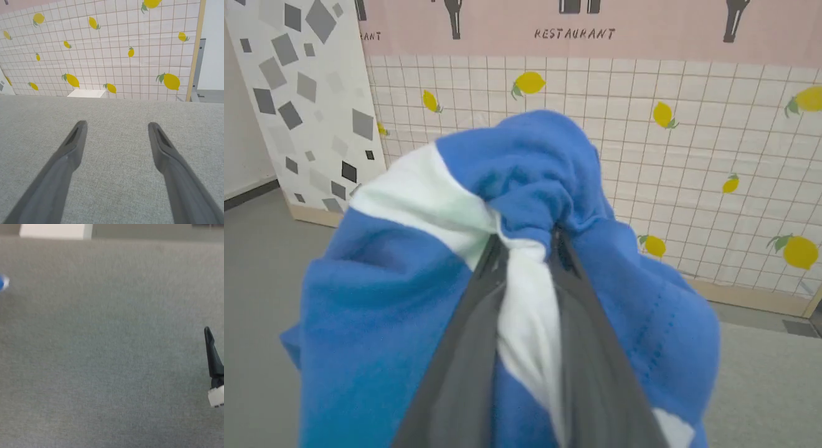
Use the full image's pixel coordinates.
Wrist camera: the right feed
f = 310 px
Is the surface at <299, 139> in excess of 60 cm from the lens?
Yes
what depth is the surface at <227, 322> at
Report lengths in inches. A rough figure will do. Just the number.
32
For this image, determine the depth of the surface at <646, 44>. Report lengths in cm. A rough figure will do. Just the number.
62
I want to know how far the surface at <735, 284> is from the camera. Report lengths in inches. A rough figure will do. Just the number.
33
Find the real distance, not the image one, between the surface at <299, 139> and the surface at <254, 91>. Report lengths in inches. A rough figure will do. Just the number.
8
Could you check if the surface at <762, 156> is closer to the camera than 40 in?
Yes
